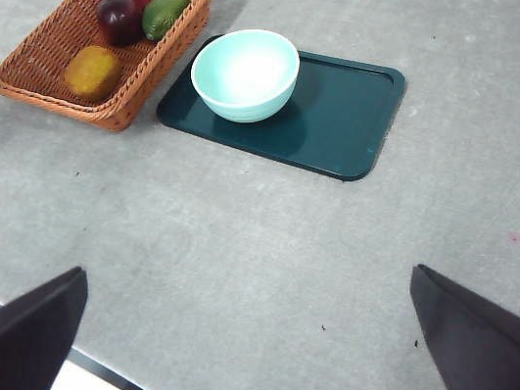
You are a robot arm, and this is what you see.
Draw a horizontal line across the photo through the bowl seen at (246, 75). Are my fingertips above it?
no

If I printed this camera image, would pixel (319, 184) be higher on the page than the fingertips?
yes

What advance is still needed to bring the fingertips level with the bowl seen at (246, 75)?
0.43 m

